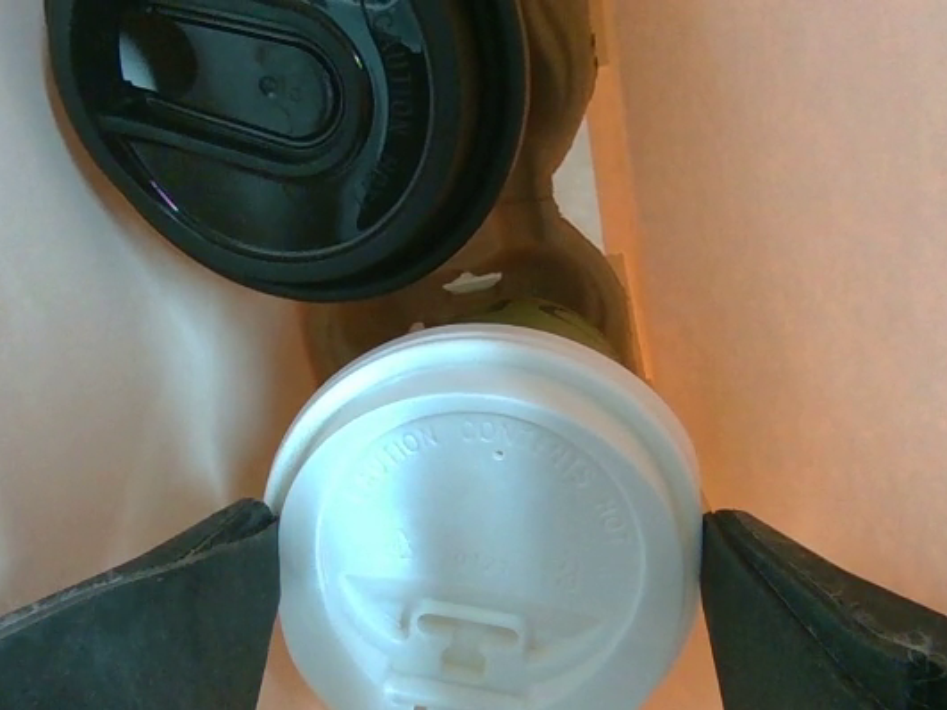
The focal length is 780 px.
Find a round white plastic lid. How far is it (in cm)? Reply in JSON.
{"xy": [485, 477], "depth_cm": 12.7}
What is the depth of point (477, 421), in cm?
12.2
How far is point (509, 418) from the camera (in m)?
0.121
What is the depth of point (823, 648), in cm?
9.2
